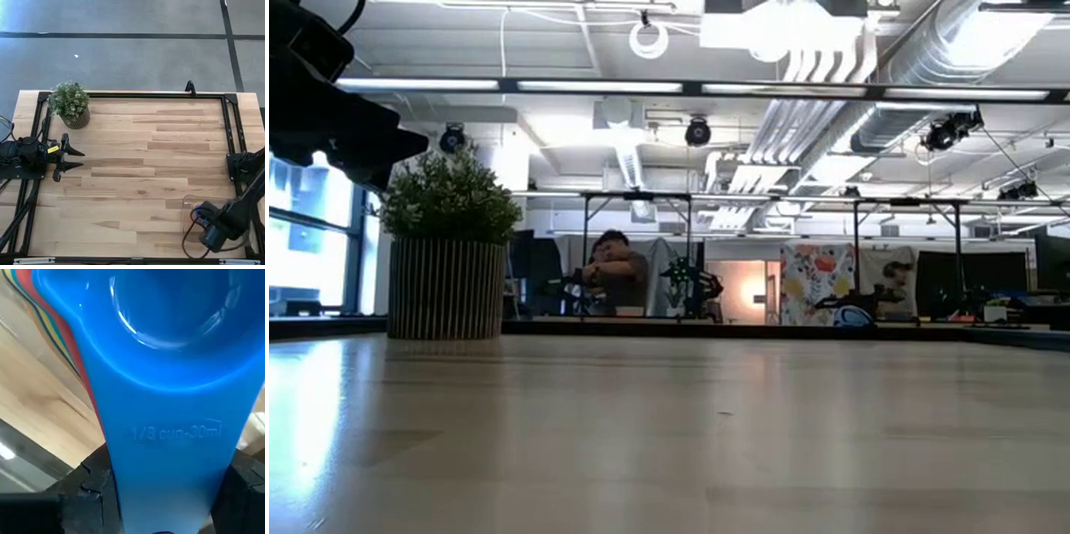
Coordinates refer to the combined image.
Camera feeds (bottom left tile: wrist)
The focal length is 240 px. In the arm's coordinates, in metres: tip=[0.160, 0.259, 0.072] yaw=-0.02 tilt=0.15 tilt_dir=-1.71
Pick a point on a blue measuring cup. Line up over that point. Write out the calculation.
Blue measuring cup: pixel (172, 320)
Spot straight below the gripper: (161, 442)
Error right in the image ≈ -0.001 m
Error up in the image ≈ 0.057 m
Image right, in the arm's axes = (cos(yaw), sin(yaw)) = (cos(-0.02), sin(-0.02)) = (1.000, -0.020)
Image up, in the arm's axes = (-sin(yaw), cos(yaw)) = (0.020, 1.000)
Move = error right * image right + error up * image up = -0.001 * (1.000, -0.020) + 0.057 * (0.020, 1.000) = (0.000, 0.057) m
Goal = tip + move = (0.160, 0.259) + (0.000, 0.057) = (0.160, 0.316) m
Distance to move = sqrt(0.000^2 + 0.057^2) = 0.057 m
Lined up to begin with (within 0.02 m)? 0.057 >= 0.02, so no
